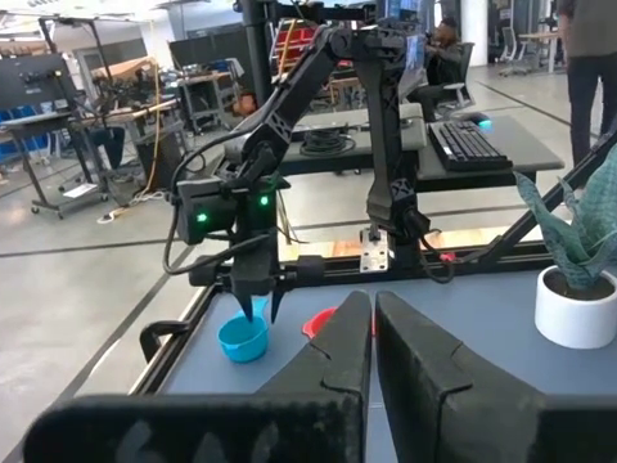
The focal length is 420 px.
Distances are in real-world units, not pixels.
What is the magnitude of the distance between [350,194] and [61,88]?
117.17 inches

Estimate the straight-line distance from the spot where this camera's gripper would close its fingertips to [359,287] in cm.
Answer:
64.5

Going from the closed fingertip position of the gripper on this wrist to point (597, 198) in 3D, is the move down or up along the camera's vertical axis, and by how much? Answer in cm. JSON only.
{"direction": "up", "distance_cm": 6.3}

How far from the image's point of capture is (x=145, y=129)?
15.707 feet

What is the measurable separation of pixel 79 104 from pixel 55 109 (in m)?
0.212

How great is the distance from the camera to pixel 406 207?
69.4 cm

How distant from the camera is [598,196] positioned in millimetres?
520

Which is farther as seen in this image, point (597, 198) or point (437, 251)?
point (437, 251)

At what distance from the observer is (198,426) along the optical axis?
0.036 m

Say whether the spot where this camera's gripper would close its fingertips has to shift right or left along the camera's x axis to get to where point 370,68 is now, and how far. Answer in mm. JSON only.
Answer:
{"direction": "right", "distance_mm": 74}

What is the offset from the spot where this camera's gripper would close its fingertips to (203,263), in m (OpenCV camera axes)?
(-0.154, 0.021, 0.449)

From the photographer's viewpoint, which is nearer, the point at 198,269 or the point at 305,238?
the point at 198,269

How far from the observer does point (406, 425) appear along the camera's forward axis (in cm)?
7.3

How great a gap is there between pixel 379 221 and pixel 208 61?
5362mm

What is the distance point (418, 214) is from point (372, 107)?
0.197m

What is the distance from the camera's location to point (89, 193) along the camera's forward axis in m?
4.553

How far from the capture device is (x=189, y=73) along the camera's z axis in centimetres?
538.2

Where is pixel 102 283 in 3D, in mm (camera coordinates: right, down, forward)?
(-1379, 349, 2861)

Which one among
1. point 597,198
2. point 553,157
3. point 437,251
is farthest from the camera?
point 553,157

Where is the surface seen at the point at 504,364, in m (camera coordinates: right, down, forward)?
(0.252, 0.171, 0.517)

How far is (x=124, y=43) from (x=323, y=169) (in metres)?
4.755

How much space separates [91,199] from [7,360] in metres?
2.674

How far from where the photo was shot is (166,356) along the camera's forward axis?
635 millimetres

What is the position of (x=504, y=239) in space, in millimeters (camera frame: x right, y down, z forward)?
(332, 14, 684)

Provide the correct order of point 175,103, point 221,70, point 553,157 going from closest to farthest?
point 553,157 → point 175,103 → point 221,70

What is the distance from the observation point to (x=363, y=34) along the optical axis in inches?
21.79

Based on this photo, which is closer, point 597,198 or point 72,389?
point 597,198
